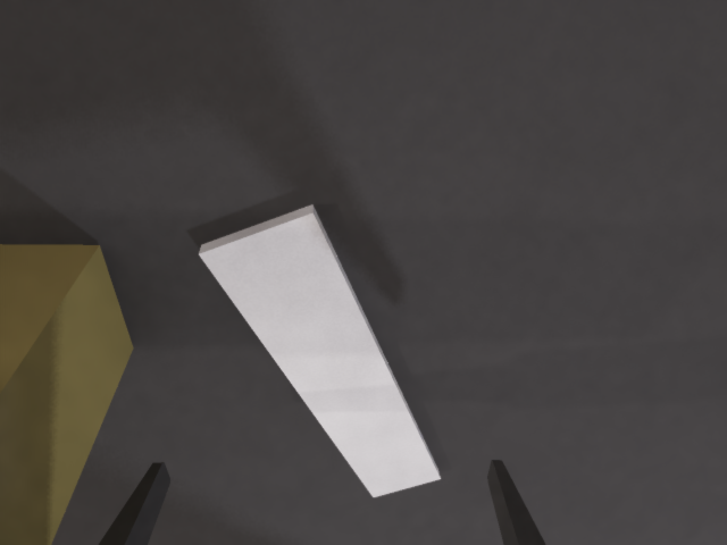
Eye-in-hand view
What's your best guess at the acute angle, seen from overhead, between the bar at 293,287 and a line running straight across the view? about 71 degrees
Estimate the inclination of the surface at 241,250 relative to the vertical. about 90 degrees
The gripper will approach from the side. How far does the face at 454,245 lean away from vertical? about 90 degrees
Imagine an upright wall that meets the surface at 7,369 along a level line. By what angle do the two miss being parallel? about 0 degrees
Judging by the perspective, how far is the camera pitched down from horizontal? about 53 degrees
